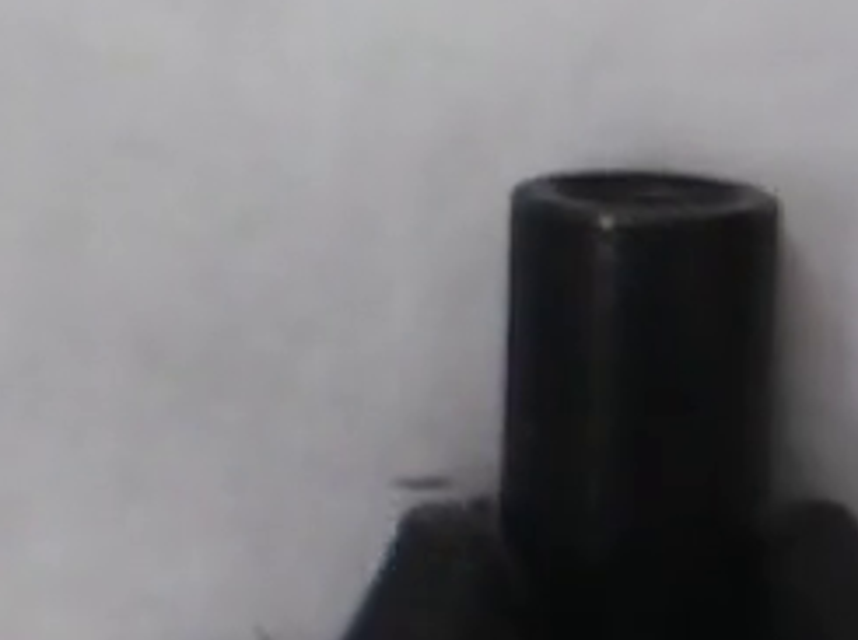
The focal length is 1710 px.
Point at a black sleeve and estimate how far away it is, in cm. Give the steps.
Pixel: (642, 389)
Opposite edges: (503, 446), (773, 455)
Size in pixels = sqrt((773 - 503)^2 + (455 - 446)^2) = 270 px
Physical size ≈ 1.8 cm
Distance = focal length * physical size / size in pixels = 1710 * 1.8 / 270 = 11.4 cm
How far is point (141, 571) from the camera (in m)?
0.128
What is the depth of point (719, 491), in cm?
11.0
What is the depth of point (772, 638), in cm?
9.7
